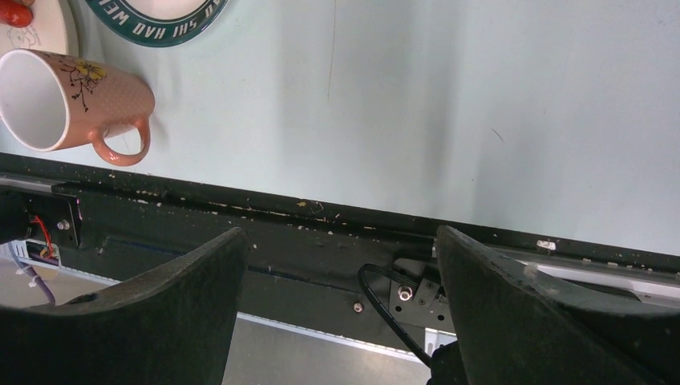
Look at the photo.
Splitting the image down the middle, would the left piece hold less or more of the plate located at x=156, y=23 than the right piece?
More.

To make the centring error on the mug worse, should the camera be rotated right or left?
Right.

